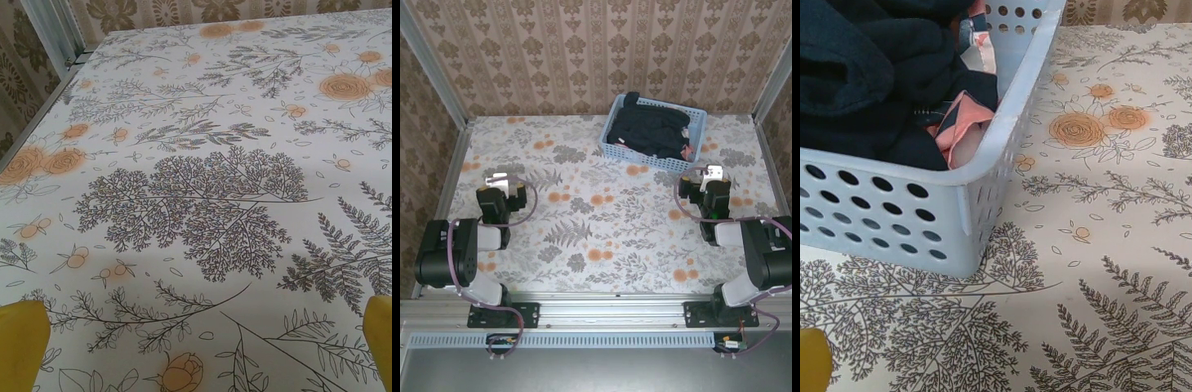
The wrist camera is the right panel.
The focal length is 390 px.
How far forward until the jaws are level with the light blue lattice basket at [847, 193] in cm?
7.6 cm
Looking down the gripper's axis, how far ahead of the tips is the pink garment at [956, 122] in cm?
14.2 cm
In the gripper frame, how far must I translate up or down so I'm aligned with the pink garment at [956, 122] in cm?
up by 1.9 cm
